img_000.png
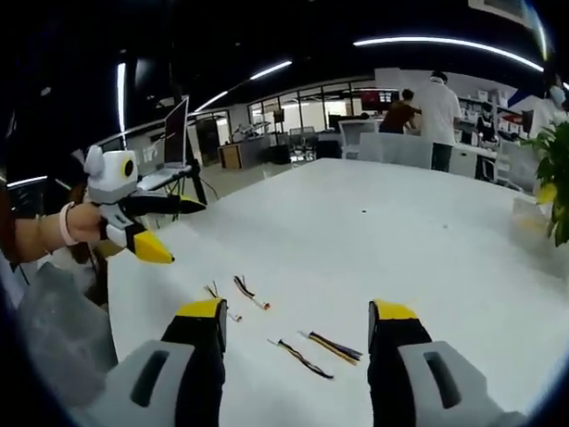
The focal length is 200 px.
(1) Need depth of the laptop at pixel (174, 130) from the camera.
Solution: 61.2cm
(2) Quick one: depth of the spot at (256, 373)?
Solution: 15.9cm
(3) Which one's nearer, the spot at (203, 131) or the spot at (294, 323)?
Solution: the spot at (294, 323)
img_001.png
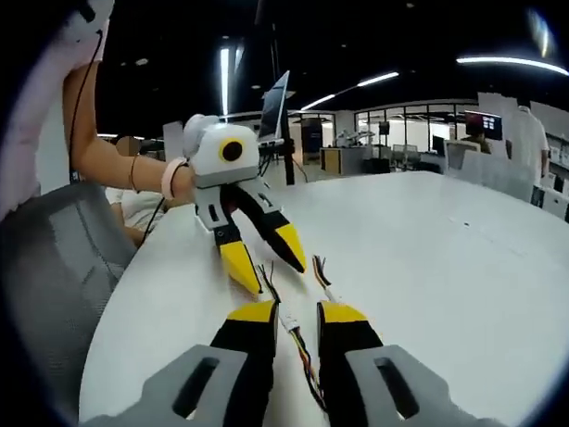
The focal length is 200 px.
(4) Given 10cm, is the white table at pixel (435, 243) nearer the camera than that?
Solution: no
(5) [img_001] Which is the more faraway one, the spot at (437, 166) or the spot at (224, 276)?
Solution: the spot at (437, 166)
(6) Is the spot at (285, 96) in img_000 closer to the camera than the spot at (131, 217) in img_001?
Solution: no
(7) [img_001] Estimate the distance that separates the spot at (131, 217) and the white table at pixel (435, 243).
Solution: 79.8cm
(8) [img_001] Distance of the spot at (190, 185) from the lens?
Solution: 22.6cm
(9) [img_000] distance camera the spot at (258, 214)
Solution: 54.0cm
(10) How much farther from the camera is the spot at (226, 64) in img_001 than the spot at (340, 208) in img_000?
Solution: 225.1cm
